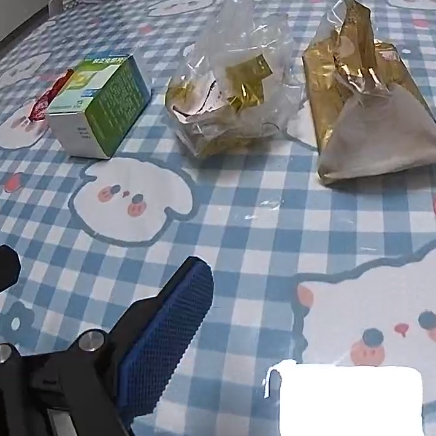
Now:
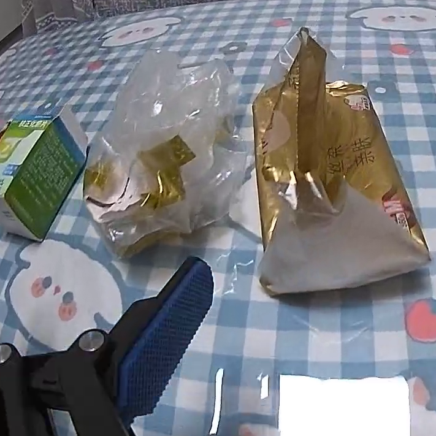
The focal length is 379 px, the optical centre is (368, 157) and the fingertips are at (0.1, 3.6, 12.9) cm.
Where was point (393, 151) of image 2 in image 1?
[419, 93]
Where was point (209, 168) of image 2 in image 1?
[276, 91]
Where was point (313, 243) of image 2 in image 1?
[368, 128]
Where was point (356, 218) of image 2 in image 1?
[400, 116]
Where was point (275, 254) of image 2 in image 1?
[339, 140]
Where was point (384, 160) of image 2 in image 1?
[415, 91]
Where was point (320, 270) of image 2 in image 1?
[371, 156]
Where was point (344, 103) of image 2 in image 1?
[379, 55]
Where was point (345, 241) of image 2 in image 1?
[390, 135]
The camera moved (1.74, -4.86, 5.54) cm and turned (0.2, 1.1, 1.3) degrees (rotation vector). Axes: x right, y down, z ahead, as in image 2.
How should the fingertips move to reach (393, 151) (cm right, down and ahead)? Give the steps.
Same point in image 1: (419, 93)
Lens distortion: small
Corrected for the turn = (419, 93) rotated by (-0.2, -1.1, -1.3) degrees = (410, 93)
Shift in y = 93 - 151 = -58 px
Pixels from centre = 93 - 157 = -64 px
Depth = (focal length × move down - pixels from centre × move ahead) / shift = (379 × (-4.86) - (-64) × 5.54) / (-58) = (-1841.94 - (-354.56)) / (-58) = -1487.38 / (-58) = 25.6 cm
Right of the camera = (x - centre x) × depth / focal length = (393 - 368) × 25.6 / 379 = 1.7 cm
Down from the camera = (y - centre y) × depth / focal length = (151 - 157) × 25.6 / 379 = -0.4 cm
Offset = (right, down, depth) - fingertips = (1.7, -0.4, 25.6) - (0.1, 3.6, 12.9) = (1.6, -4.0, 12.7) cm
Between the fingers? no
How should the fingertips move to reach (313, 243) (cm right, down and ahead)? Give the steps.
Same point in image 1: (368, 128)
Lens distortion: small
Corrected for the turn = (368, 128) rotated by (-0.2, -1.1, -1.3) degrees = (360, 129)
Shift in y = 129 - 243 = -114 px
Pixels from centre = 129 - 157 = -28 px
Depth = (focal length × move down - pixels from centre × move ahead) / shift = (379 × (-4.86) - (-28) × 5.54) / (-114) = (-1841.94 - (-155.12)) / (-114) = -1686.82 / (-114) = 14.8 cm
Right of the camera = (x - centre x) × depth / focal length = (313 - 368) × 14.8 / 379 = -2.1 cm
Down from the camera = (y - centre y) × depth / focal length = (243 - 157) × 14.8 / 379 = 3.4 cm
Offset = (right, down, depth) - fingertips = (-2.1, 3.4, 14.8) - (0.1, 3.6, 12.9) = (-2.2, -0.2, 1.9) cm
Between the fingers? no
